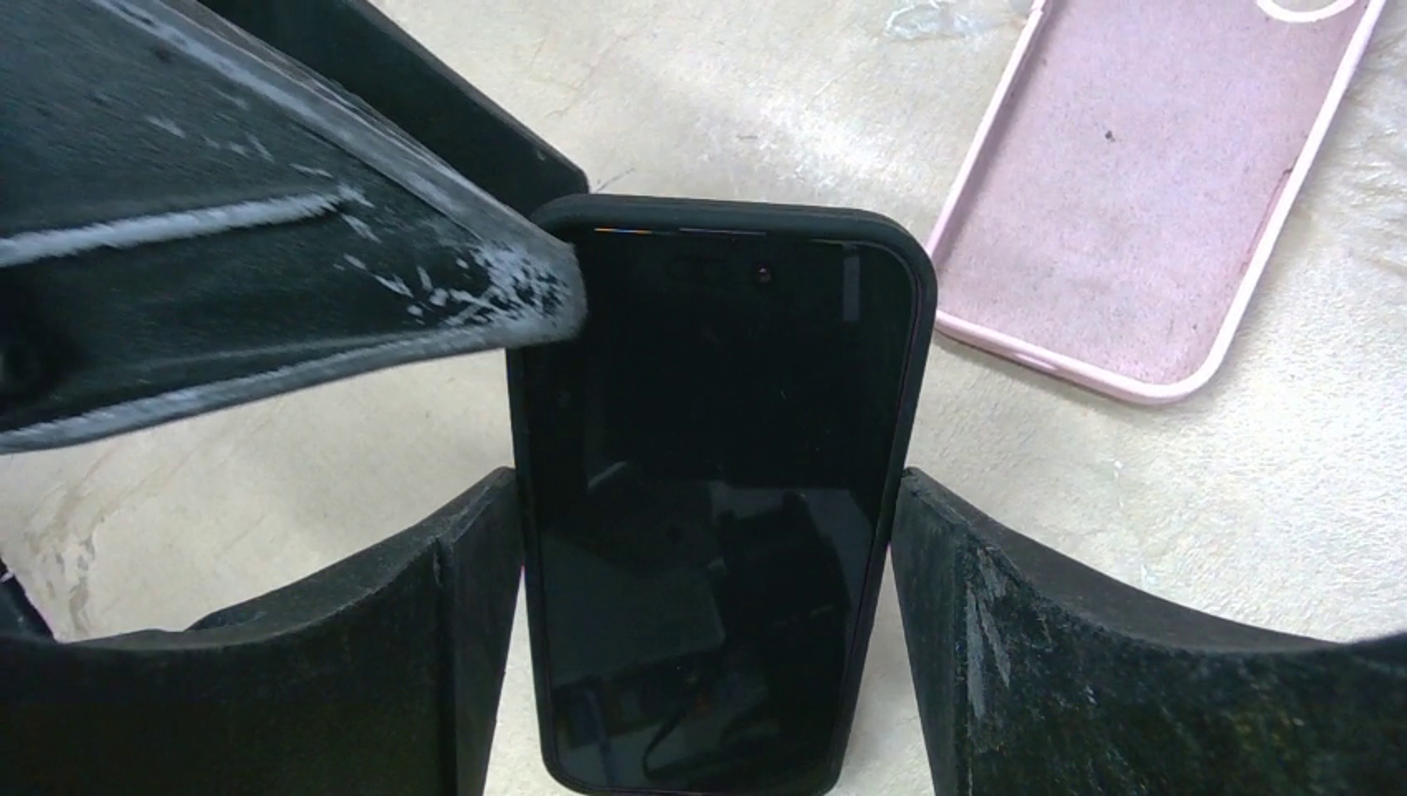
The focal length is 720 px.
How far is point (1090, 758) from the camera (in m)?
0.07
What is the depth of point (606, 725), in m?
0.17
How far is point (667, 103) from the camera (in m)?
0.24
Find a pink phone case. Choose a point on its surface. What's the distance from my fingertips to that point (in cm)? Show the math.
Where the fingertips would meet: at (709, 483), depth ≈ 15.0 cm
Pink phone case: at (1165, 103), depth ≈ 18.9 cm
Ahead = object depth - fingertip depth = 18.9 - 15.0 = 3.9 cm
Right of the fingertips ≈ 12.1 cm
Down from the fingertips ≈ -9.6 cm
Total distance = √(ahead² + right² + down²) = √(3.9² + 12.1² + (-9.6)²) = 15.9 cm
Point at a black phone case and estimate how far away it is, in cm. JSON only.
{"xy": [593, 208], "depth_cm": 11.6}
